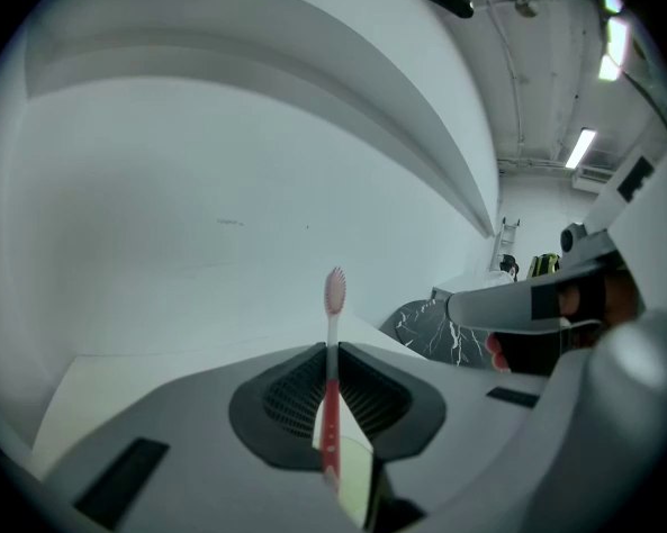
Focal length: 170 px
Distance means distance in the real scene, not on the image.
How distant is the point at x=189, y=306 from the point at x=381, y=193?
The distance separating the point at x=381, y=193 and the point at x=189, y=306 is roughly 61.2 cm.
How distant is the point at x=483, y=272 from the point at x=427, y=289?
The distance separating the point at x=427, y=289 and the point at x=483, y=272 is roughly 314.4 cm.
How distant is the point at x=414, y=328 from the point at x=431, y=131?
The distance separating the point at x=431, y=131 and the point at x=414, y=328 is roughly 76.5 cm.
Which is closer: the point at x=414, y=328, the point at x=189, y=306?
Measured from the camera, the closer of the point at x=414, y=328 and the point at x=189, y=306 is the point at x=189, y=306.
Which object has the greater depth, the point at x=431, y=131 or the point at x=427, y=289?
Checking the point at x=431, y=131 against the point at x=427, y=289, the farther from the camera turns out to be the point at x=427, y=289.
Which of these is closer to the viewer: the point at x=381, y=193 or the point at x=396, y=231?
Comparing the point at x=381, y=193 and the point at x=396, y=231, the smaller distance from the camera belongs to the point at x=381, y=193.
How far into the scene is the point at x=483, y=272, counting from the camera?
The point at x=483, y=272 sits 288.7 cm from the camera.
